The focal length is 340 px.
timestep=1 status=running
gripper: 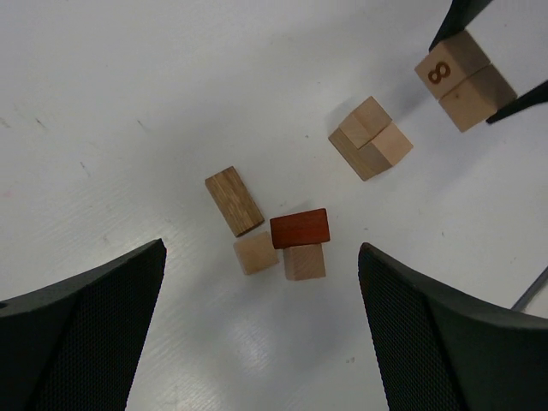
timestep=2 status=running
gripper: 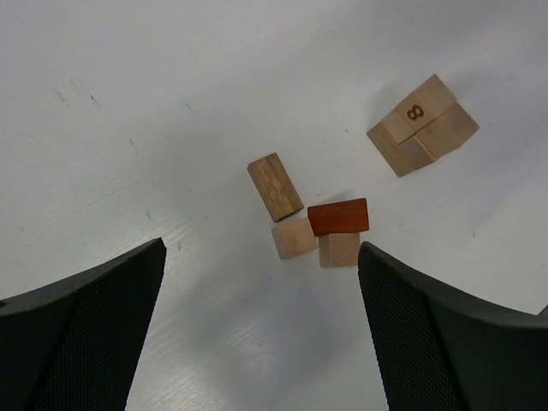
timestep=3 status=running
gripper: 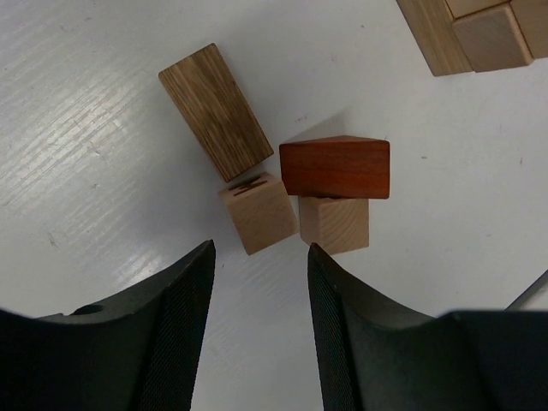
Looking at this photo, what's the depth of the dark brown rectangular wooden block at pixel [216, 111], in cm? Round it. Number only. 16
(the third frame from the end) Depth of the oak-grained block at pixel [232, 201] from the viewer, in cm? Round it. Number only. 31
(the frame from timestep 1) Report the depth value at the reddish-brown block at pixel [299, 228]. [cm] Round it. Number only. 31
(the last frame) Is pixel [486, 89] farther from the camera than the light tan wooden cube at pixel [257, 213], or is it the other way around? pixel [486, 89]
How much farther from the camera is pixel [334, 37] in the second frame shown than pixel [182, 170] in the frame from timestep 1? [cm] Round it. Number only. 6
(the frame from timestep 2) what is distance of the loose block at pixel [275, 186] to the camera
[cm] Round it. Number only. 31
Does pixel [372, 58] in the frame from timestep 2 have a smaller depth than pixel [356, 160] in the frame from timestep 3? no
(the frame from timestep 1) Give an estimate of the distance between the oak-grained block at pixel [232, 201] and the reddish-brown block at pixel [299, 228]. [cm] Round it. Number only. 7
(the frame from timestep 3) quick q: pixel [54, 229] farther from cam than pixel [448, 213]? no
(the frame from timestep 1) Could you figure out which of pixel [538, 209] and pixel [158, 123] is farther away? pixel [538, 209]
